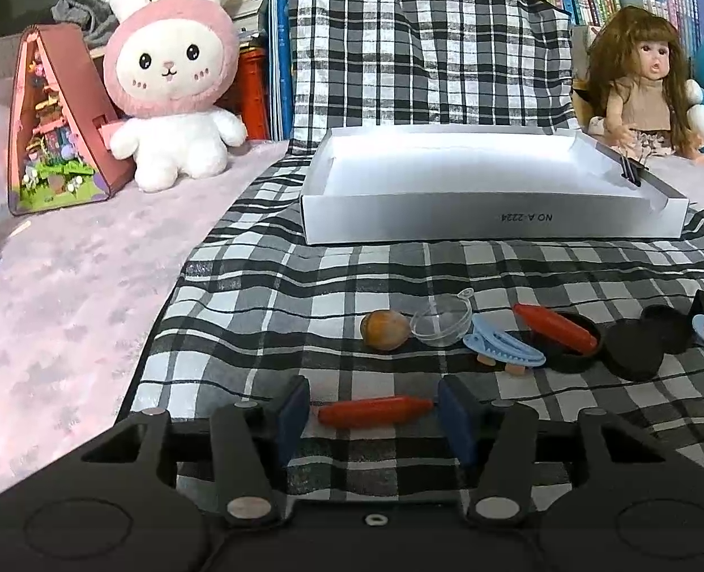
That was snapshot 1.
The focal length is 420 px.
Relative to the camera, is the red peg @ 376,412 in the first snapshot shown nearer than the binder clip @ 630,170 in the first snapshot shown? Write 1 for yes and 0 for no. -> 1
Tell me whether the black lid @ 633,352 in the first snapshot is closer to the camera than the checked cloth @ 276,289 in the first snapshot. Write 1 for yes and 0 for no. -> 1
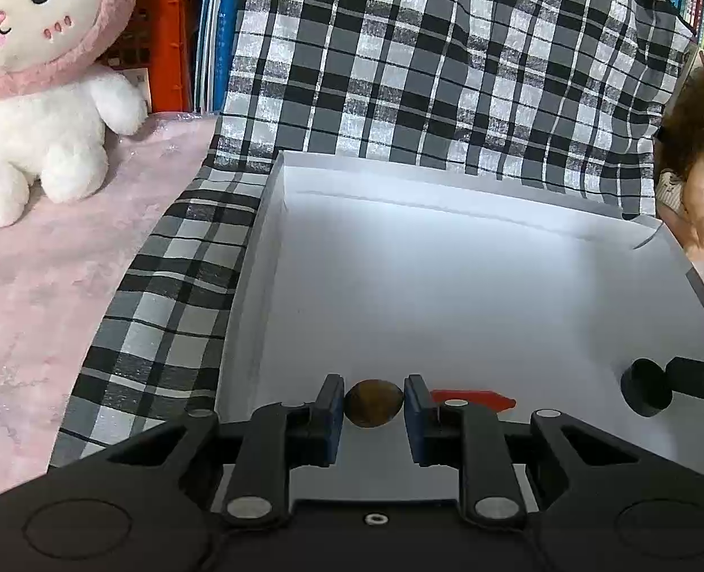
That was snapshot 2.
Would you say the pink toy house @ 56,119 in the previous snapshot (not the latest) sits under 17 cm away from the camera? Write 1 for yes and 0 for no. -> 0
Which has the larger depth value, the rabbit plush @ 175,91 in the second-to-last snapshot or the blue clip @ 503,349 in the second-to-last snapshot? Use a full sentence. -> Out of the rabbit plush @ 175,91 in the second-to-last snapshot and the blue clip @ 503,349 in the second-to-last snapshot, the one further from the camera is the rabbit plush.
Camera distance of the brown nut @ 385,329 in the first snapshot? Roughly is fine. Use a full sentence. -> Measured from the camera, the brown nut @ 385,329 in the first snapshot is 19 cm away.
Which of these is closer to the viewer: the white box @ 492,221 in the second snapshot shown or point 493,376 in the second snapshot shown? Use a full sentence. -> Of the white box @ 492,221 in the second snapshot shown and point 493,376 in the second snapshot shown, the one in front from the camera's view is point 493,376 in the second snapshot shown.
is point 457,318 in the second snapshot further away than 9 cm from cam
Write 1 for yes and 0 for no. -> 1
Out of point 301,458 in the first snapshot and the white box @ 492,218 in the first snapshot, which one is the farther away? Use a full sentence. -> For point 301,458 in the first snapshot versus the white box @ 492,218 in the first snapshot, the deeper object is the white box @ 492,218 in the first snapshot.
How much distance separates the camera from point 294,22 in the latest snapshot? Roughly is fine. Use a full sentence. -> The distance between the lens and point 294,22 in the latest snapshot is 25 cm.
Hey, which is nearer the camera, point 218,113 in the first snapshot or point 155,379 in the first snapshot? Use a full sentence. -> Comparing point 218,113 in the first snapshot with point 155,379 in the first snapshot, the nearer to the camera is point 155,379 in the first snapshot.
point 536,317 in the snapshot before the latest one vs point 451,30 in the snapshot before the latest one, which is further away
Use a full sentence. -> Of the pair point 536,317 in the snapshot before the latest one and point 451,30 in the snapshot before the latest one, the one farther out is point 451,30 in the snapshot before the latest one.
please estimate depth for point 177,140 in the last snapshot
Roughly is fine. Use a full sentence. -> Looking through the camera, point 177,140 in the last snapshot is about 30 cm away.
